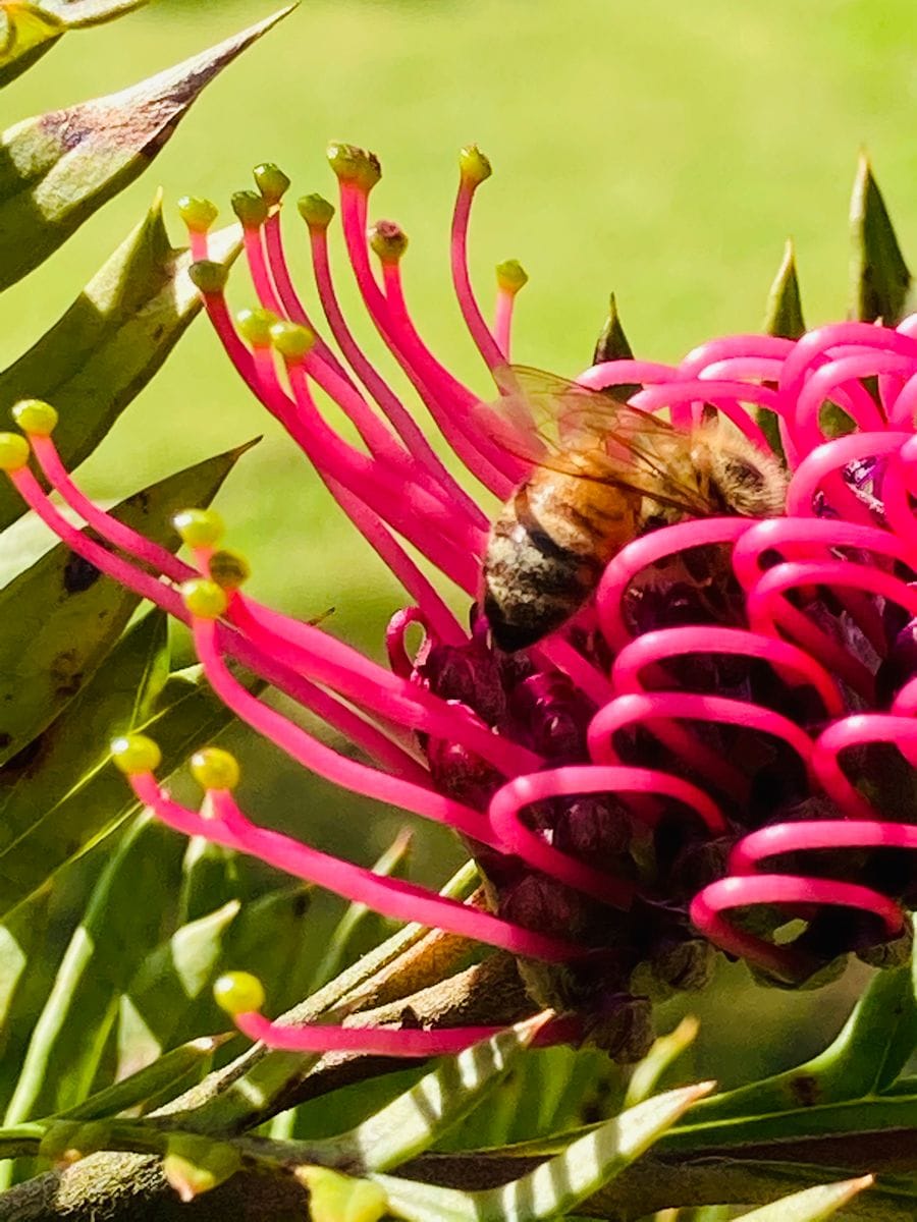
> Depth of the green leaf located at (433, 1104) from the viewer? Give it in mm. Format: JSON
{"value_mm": 93}
